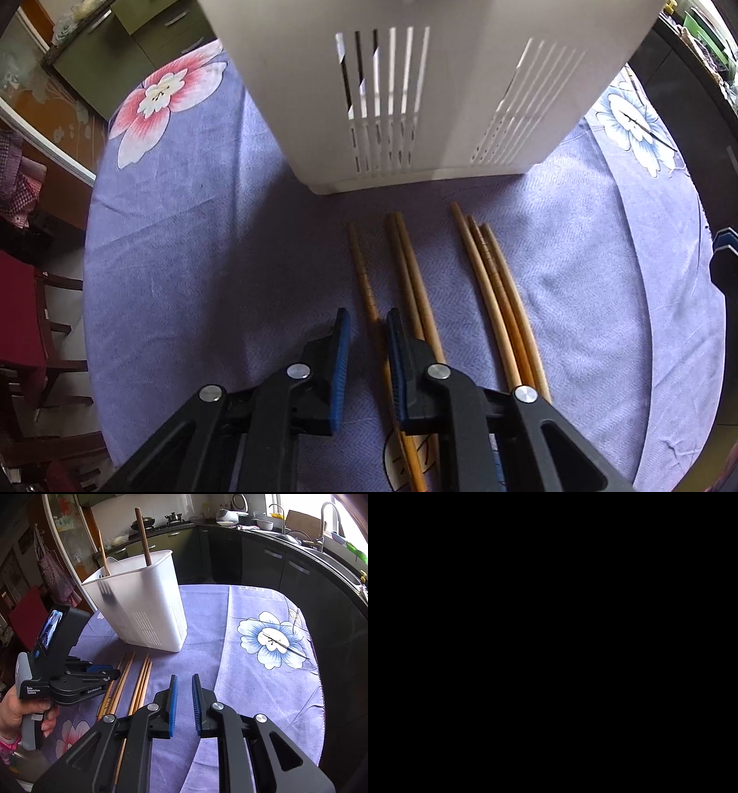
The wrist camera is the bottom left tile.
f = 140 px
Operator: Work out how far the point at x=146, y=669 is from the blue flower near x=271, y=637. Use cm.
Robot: Close to 24.4 cm.
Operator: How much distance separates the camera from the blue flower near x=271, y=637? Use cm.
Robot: Depth: 23.5 cm.
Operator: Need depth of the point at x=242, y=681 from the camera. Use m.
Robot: 0.198 m.
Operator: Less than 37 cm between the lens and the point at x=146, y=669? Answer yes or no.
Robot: yes
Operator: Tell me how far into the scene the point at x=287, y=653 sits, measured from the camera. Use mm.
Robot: About 207 mm from the camera.
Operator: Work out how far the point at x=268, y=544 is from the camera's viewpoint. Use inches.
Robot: Depth: 20.1 in.
